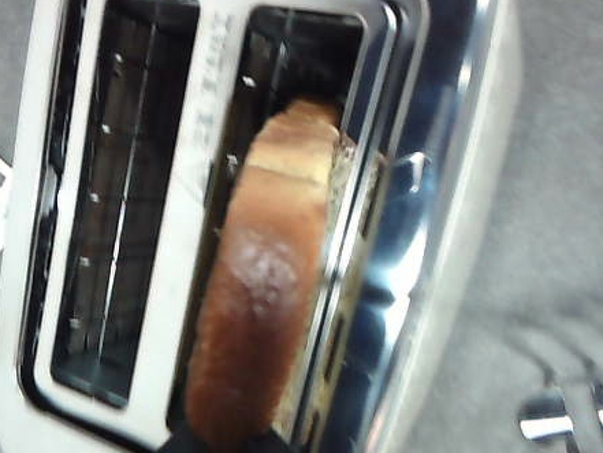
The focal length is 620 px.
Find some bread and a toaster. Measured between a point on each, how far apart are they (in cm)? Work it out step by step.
Bread: pixel (252, 323), depth ~ 10.3 cm
Toaster: pixel (157, 70), depth ~ 24.4 cm
Gap in the image plane ~ 9.9 cm
Depth gap = 24.4 - 10.3 = 14.1 cm
Straight-line distance = sqrt(gap in the image plane**2 + depth gap**2) = sqrt(9.9**2 + 14.1**2) = 17.2 cm
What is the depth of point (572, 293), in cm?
31.7
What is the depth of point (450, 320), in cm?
33.4
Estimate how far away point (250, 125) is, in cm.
20.1
